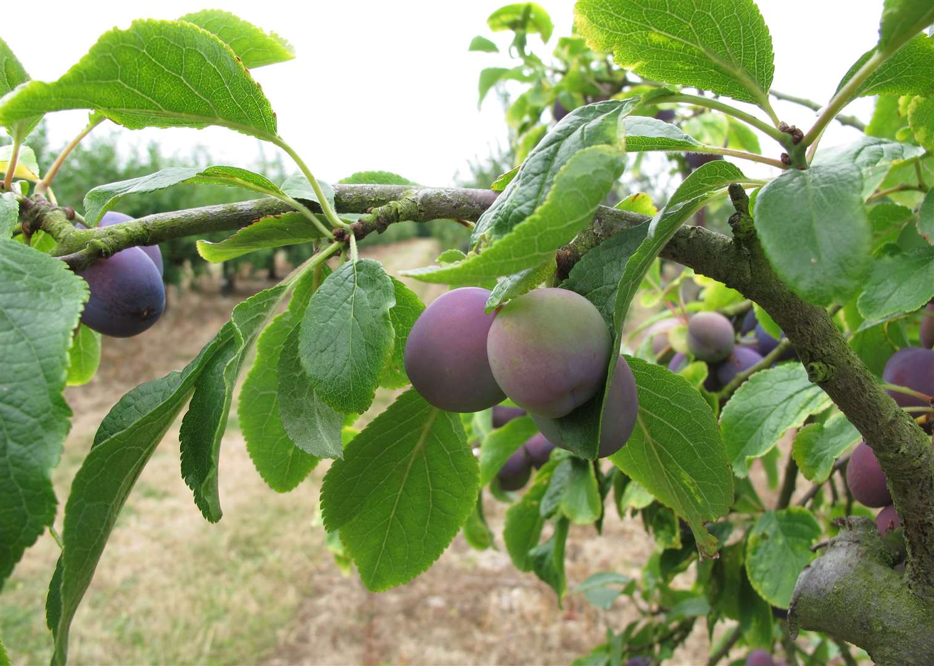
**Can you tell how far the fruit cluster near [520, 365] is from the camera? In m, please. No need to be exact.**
0.26 meters

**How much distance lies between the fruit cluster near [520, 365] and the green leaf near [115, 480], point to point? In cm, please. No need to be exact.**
12 centimeters

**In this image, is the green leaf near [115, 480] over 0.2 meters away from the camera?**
Yes

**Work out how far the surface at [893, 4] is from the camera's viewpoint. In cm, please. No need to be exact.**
24 centimeters

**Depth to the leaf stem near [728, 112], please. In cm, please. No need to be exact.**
28 centimeters

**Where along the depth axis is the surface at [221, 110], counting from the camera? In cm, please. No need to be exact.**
30 centimeters

